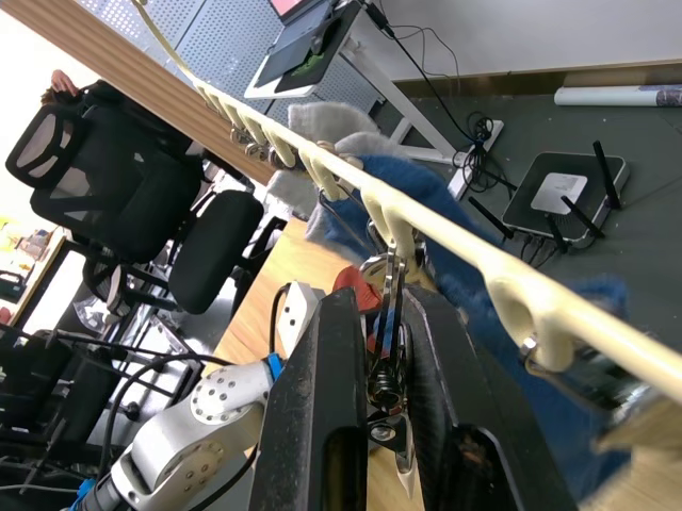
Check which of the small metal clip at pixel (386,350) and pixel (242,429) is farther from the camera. pixel (242,429)
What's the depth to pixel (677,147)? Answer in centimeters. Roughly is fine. 93 centimeters
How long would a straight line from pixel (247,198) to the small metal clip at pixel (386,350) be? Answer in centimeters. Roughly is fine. 134 centimeters
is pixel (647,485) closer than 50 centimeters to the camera yes
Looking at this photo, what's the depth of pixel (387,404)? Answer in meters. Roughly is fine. 0.08 meters
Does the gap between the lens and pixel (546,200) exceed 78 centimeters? yes
